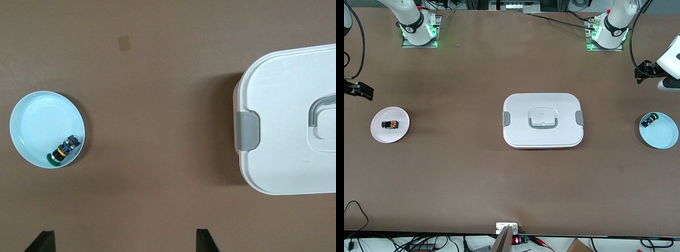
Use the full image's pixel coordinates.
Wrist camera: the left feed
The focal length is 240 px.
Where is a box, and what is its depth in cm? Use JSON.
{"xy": [288, 147], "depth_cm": 38.7}
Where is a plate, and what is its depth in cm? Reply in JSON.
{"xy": [36, 122], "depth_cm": 57.7}
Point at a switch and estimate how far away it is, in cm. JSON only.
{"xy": [64, 148], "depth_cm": 54.4}
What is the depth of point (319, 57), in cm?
35.5
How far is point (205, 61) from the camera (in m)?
0.517
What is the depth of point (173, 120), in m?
0.548
